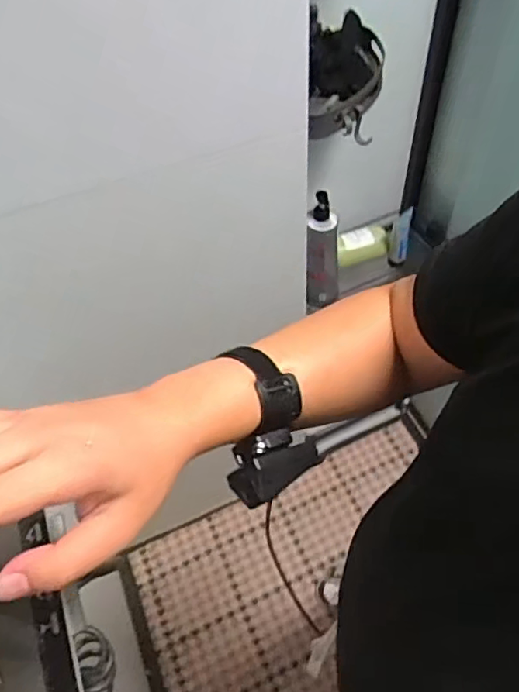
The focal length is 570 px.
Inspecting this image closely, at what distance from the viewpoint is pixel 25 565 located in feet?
0.954

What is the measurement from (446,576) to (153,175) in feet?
2.345

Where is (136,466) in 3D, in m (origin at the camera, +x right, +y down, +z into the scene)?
(-0.067, 0.065, 0.319)

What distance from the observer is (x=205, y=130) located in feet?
2.743

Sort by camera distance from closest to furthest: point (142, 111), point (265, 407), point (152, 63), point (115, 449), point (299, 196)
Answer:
point (115, 449), point (265, 407), point (152, 63), point (142, 111), point (299, 196)

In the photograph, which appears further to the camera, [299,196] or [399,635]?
[299,196]

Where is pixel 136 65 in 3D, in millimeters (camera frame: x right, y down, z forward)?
(-160, -366, 718)

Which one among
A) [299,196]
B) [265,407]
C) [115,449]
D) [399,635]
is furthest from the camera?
[299,196]

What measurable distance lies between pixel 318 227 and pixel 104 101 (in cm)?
42.6

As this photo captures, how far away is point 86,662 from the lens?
651 millimetres

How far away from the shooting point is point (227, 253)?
1073 millimetres

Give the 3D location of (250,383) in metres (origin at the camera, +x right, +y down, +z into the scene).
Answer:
(-0.006, 0.025, 0.395)

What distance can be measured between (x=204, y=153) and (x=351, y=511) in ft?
1.900

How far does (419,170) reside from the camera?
4.755 feet

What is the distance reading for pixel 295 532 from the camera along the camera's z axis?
2.525ft

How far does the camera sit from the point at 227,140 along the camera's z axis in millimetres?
865

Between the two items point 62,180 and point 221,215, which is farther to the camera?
point 221,215

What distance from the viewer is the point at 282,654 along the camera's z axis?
0.689 meters

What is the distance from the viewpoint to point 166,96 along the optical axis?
30.13 inches

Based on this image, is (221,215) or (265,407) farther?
(221,215)

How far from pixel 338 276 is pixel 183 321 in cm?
32.6

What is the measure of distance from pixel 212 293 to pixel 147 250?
156mm

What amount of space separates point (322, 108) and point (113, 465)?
70.0 centimetres
